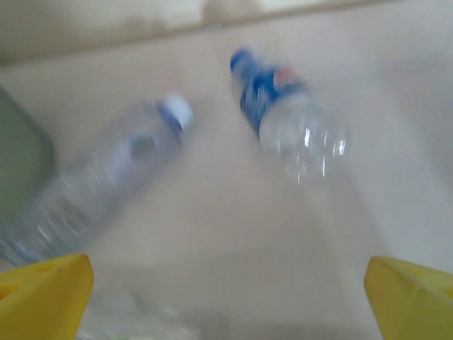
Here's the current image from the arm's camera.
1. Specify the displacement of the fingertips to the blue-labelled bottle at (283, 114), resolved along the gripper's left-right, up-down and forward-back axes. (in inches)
1.6 inches to the right, 0.7 inches up and 5.1 inches forward.
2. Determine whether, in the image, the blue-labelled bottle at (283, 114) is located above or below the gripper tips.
Above.
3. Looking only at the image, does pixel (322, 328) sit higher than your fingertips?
No.
